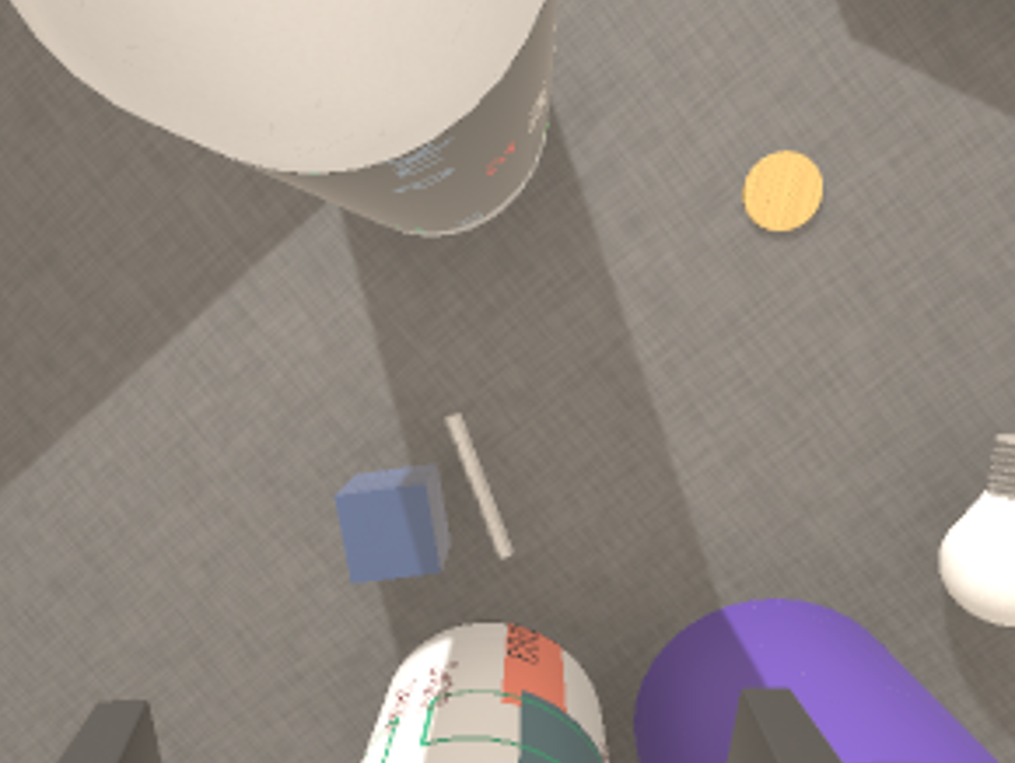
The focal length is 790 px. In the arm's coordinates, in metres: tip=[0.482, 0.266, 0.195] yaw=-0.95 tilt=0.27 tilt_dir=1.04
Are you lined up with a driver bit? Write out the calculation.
Driver bit: pixel (477, 484)
Going straight down, the gripper lands at: (502, 455)
Offset right in the image ≈ -0.008 m
Offset up in the image ≈ -0.009 m
Image right, in the arm's axes = (cos(yaw), sin(yaw)) = (cos(-0.95), sin(-0.95)) = (0.582, -0.813)
Image up, in the arm's axes = (-sin(yaw), cos(yaw)) = (0.813, 0.582)
Move = offset right × image right + offset up × image up = -0.008 × (0.582, -0.813) + (-0.009) × (0.813, 0.582) = (-0.012, 0.001) m
Goal = tip + move = (0.482, 0.266) + (-0.012, 0.001) = (0.470, 0.267) m
Distance to move = √((-0.012)² + 0.001²) = 0.012 m
Lined up (within 0.02 m)? 0.012 < 0.02, so yes
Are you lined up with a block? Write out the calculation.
Block: pixel (393, 523)
Going straight down, the gripper lands at: (502, 455)
Offset right in the image ≈ -0.031 m
Offset up in the image ≈ -0.016 m
Image right, in the arm's axes = (cos(yaw), sin(yaw)) = (cos(-0.95), sin(-0.95)) = (0.582, -0.813)
Image up, in the arm's axes = (-sin(yaw), cos(yaw)) = (0.813, 0.582)
Move = offset right × image right + offset up × image up = -0.031 × (0.582, -0.813) + (-0.016) × (0.813, 0.582) = (-0.031, 0.016) m
Goal = tip + move = (0.482, 0.266) + (-0.031, 0.016) = (0.451, 0.282) m
Distance to move = √((-0.031)² + 0.016²) = 0.035 m
Lined up (within 0.02 m)? 0.035 ≥ 0.02, so no
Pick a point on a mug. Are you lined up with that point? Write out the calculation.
Mug: pixel (869, 736)
Going straight down, the gripper lands at: (502, 455)
Offset right in the image ≈ 0.085 m
Offset up in the image ≈ -0.047 m
Image right, in the arm's axes = (cos(yaw), sin(yaw)) = (cos(-0.95), sin(-0.95)) = (0.582, -0.813)
Image up, in the arm's axes = (-sin(yaw), cos(yaw)) = (0.813, 0.582)
Move = offset right × image right + offset up × image up = 0.085 × (0.582, -0.813) + (-0.047) × (0.813, 0.582) = (0.011, -0.096) m
Goal = tip + move = (0.482, 0.266) + (0.011, -0.096) = (0.493, 0.170) m
Distance to move = √(0.011² + (-0.096)²) = 0.097 m
Lined up (within 0.02 m)? 0.097 ≥ 0.02, so no
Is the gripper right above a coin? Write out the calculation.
Coin: pixel (782, 190)
Going straight down, the gripper lands at: (502, 455)
Offset right in the image ≈ 0.082 m
Offset up in the image ≈ 0.080 m
Image right, in the arm's axes = (cos(yaw), sin(yaw)) = (cos(-0.95), sin(-0.95)) = (0.582, -0.813)
Image up, in the arm's axes = (-sin(yaw), cos(yaw)) = (0.813, 0.582)
Move = offset right × image right + offset up × image up = 0.082 × (0.582, -0.813) + 0.080 × (0.813, 0.582) = (0.113, -0.020) m
Goal = tip + move = (0.482, 0.266) + (0.113, -0.020) = (0.595, 0.246) m
Distance to move = √(0.113² + (-0.020)²) = 0.115 m
Lined up (within 0.02 m)? 0.115 ≥ 0.02, so no
